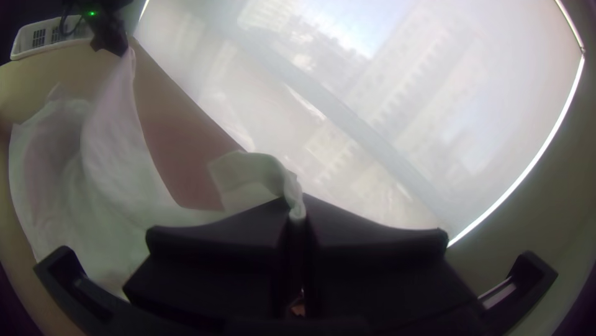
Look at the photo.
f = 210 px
> From the camera's point of view, is the spot at (x=182, y=119) or the spot at (x=351, y=170) farther away?
The spot at (x=351, y=170)
> camera to the spot at (x=280, y=121) distance pls
Report lengths in cm. A rough figure will do.
About 73 centimeters
> The spot at (x=200, y=148) from the spot at (x=280, y=121), distance? Report lengths in cm. A rough figure will do.
About 33 centimeters
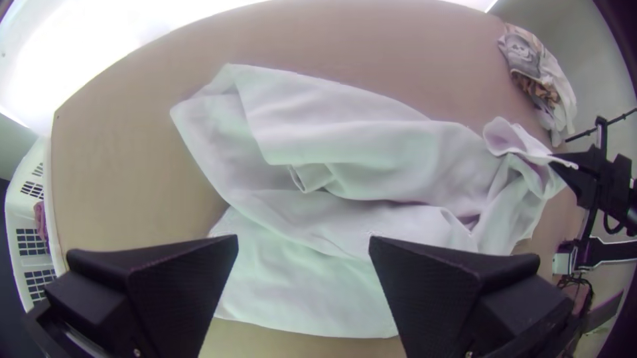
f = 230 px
> From the camera's point of view, is the spot at (x=333, y=227) or the spot at (x=216, y=266) farther away?
The spot at (x=333, y=227)
> camera to the cloth at (x=358, y=153) distance pls
Report lengths in cm. A rough figure will do.
About 19 centimeters
> The spot at (x=340, y=180) from the cloth at (x=358, y=153), distance? Report lengths in cm. A rough figure will do.
About 3 centimeters
